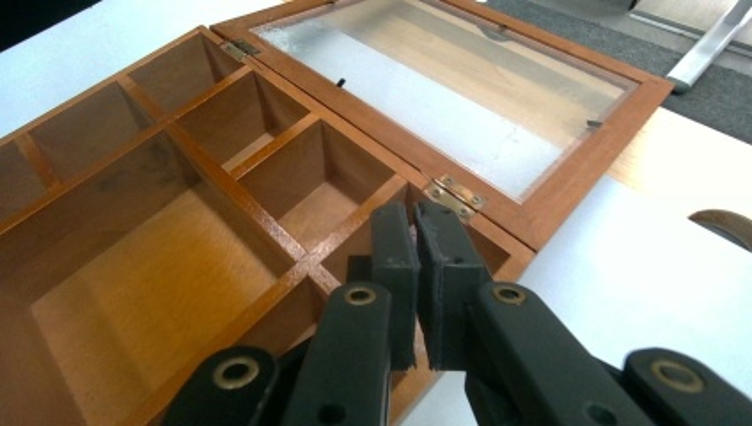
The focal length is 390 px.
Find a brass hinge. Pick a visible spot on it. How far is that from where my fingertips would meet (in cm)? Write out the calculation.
Where the fingertips would meet: at (405, 235), depth ≈ 11.2 cm
Brass hinge: at (446, 190), depth ≈ 17.8 cm
Forward = object depth - fingertip depth = 17.8 - 11.2 = 6.6 cm
Right of the fingertips ≈ 2.4 cm
Down from the fingertips ≈ -1.7 cm
Distance = sqrt(forward^2 + right^2 + down^2) = sqrt(6.6^2 + 2.4^2 + (-1.7)^2) = 7.2 cm
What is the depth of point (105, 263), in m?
0.23
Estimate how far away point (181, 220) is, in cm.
23.8
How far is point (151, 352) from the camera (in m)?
0.20
